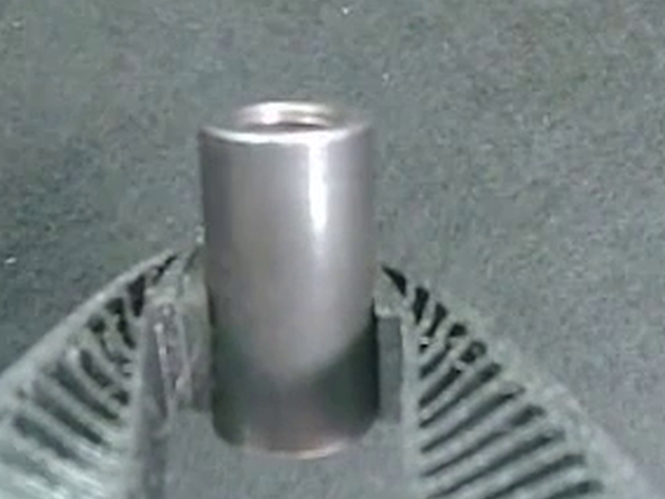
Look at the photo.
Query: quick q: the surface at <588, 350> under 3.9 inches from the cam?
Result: Nope.
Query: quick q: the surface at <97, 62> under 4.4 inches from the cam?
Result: Nope.
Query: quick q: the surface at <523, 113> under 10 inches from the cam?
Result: Yep.
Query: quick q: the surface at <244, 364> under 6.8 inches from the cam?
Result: Yep.
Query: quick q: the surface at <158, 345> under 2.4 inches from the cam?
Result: Nope.
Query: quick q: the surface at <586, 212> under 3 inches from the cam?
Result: Nope.
